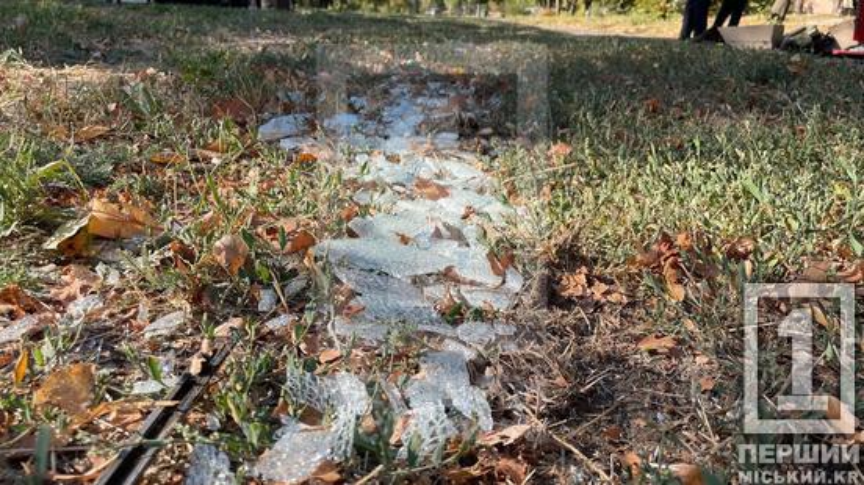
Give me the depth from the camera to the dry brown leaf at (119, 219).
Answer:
approx. 117.3 centimeters
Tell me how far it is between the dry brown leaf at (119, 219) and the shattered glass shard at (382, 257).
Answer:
approx. 27.0 centimeters
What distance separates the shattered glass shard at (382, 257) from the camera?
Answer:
approx. 117.4 centimeters
